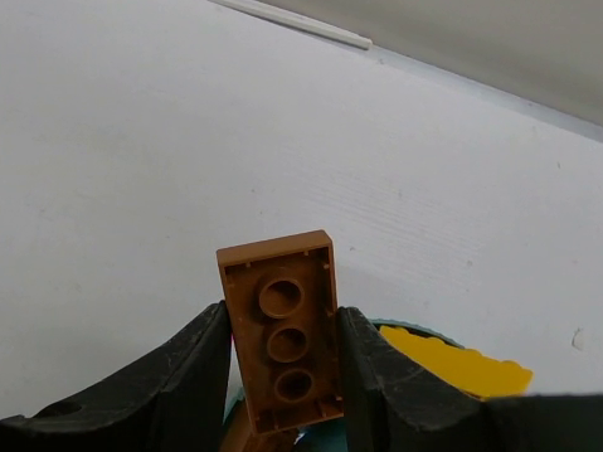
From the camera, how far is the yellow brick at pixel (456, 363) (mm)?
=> 194mm or so.
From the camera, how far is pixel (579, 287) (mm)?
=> 356mm or so.
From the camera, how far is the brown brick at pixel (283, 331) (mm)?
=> 144mm or so.
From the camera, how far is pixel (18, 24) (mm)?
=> 343mm or so.
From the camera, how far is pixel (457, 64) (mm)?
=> 435mm or so.
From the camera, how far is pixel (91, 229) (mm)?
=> 297mm or so.
